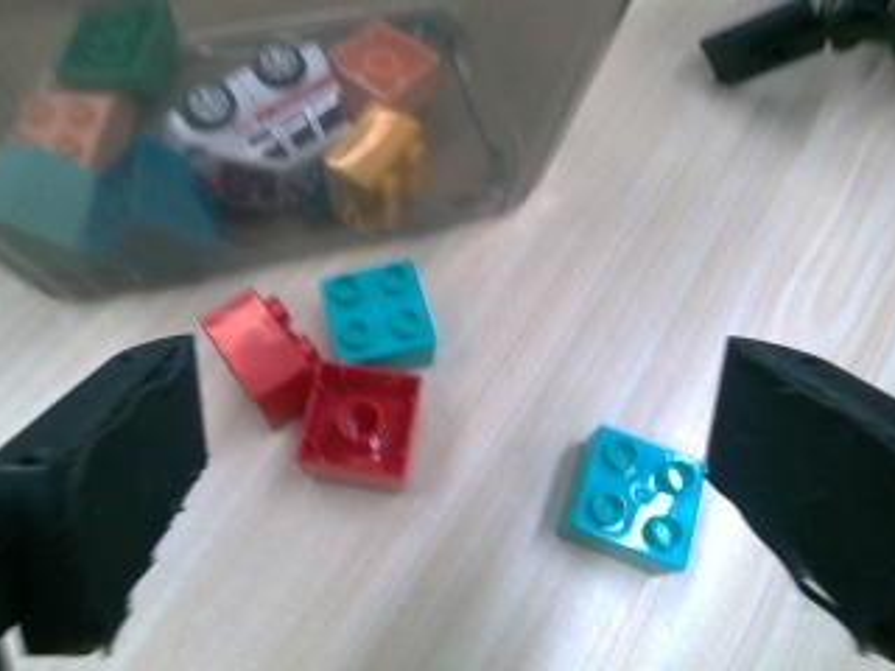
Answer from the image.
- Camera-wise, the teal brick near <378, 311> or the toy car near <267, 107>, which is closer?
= toy car
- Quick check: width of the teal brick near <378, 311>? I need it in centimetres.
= 3.3
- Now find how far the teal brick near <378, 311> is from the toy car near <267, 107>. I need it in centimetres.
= 7.2
